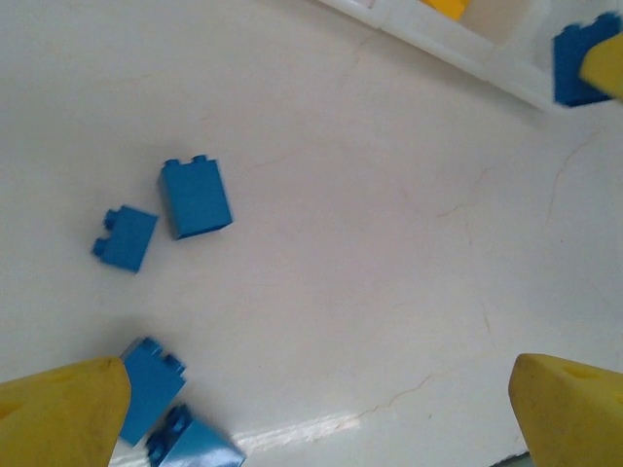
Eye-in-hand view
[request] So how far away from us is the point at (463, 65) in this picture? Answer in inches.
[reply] The depth is 13.1in.
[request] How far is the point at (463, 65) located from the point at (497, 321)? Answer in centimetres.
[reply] Approximately 23.3cm.
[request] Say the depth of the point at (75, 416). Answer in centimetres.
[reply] It's roughly 7.6cm from the lens.
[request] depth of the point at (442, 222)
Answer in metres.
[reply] Roughly 0.337m.
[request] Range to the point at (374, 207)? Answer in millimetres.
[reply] Around 306mm.
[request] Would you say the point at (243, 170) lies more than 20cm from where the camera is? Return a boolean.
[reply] true
